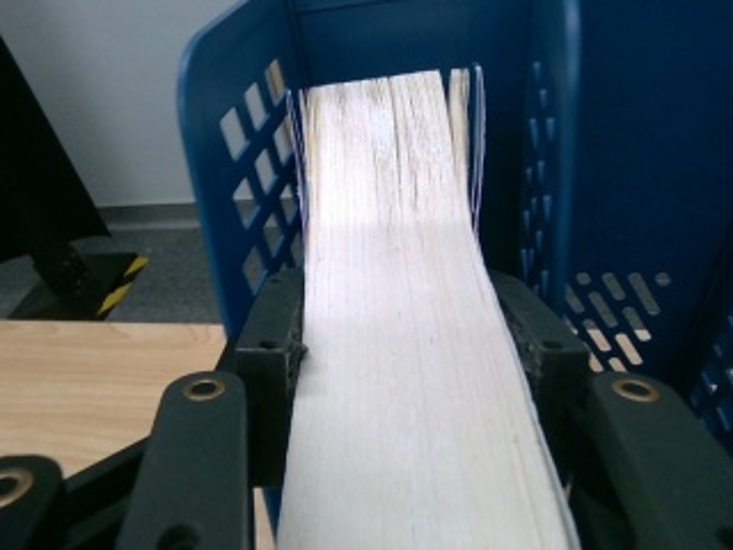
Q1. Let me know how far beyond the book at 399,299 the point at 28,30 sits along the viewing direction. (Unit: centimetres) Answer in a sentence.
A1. The gap is 120.8cm.

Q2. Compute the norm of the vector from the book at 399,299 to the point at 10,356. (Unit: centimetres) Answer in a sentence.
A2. My estimate is 49.7cm.

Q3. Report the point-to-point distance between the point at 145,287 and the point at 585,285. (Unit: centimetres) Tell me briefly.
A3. 143.0cm

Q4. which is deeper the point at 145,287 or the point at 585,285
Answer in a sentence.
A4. The point at 145,287 is more distant.

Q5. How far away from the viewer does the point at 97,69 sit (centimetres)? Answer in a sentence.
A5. I'd estimate 135.9cm.

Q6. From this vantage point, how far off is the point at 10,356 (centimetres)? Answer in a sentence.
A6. It's 44.9cm away.

